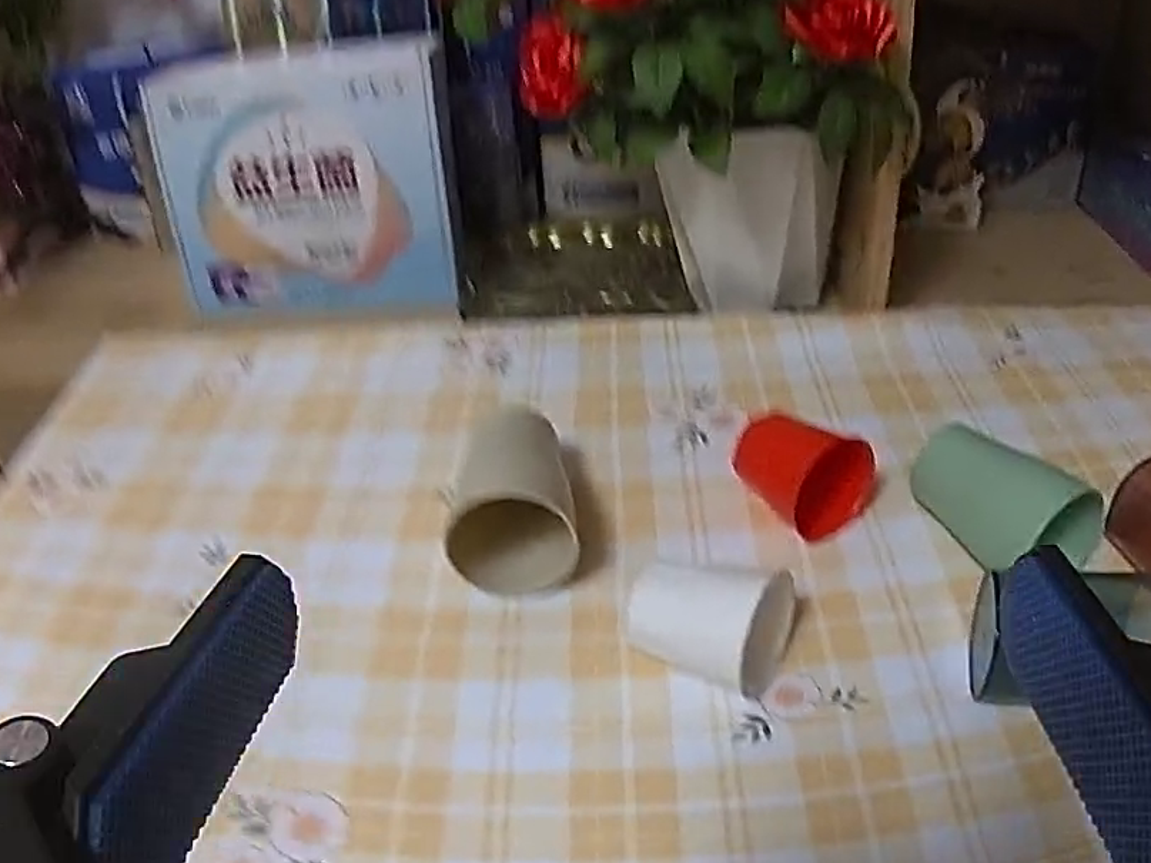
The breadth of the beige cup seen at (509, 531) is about 6.4 cm.
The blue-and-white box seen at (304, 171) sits 73.0 cm from the camera.
